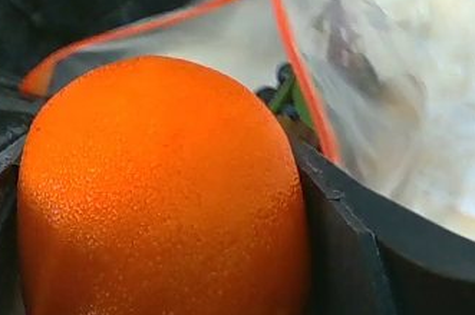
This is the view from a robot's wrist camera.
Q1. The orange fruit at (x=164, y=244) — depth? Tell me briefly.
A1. 96 millimetres from the camera.

